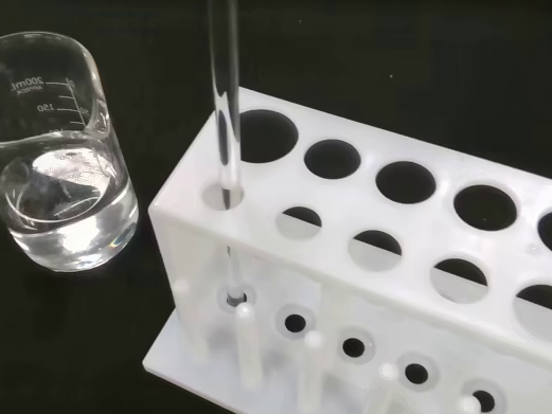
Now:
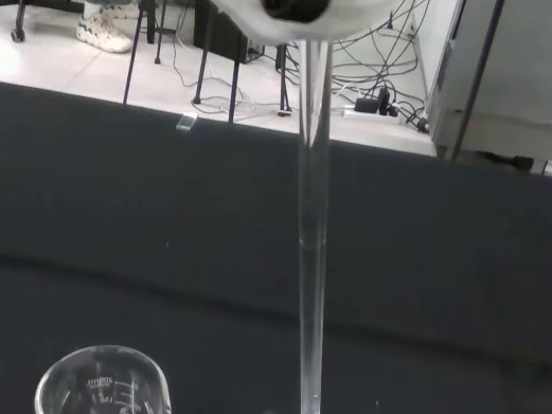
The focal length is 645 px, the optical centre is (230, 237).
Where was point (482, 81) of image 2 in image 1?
out of view
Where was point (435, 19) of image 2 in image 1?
out of view
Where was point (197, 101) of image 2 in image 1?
out of view
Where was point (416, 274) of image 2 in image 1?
out of view
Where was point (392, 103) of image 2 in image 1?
out of view
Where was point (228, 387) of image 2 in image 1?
[208, 85]
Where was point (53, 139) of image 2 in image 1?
out of view
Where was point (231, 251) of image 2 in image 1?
out of view
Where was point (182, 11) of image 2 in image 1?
out of view
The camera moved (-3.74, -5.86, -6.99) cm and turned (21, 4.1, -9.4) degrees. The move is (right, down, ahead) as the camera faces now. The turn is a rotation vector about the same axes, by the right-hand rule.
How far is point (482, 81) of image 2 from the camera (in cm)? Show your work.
Same point in image 1: out of view, so can't triangulate
Depth ≈ 204.0 cm
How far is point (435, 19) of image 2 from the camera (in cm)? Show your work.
Same point in image 1: out of view, so can't triangulate
Depth ≈ 287.9 cm
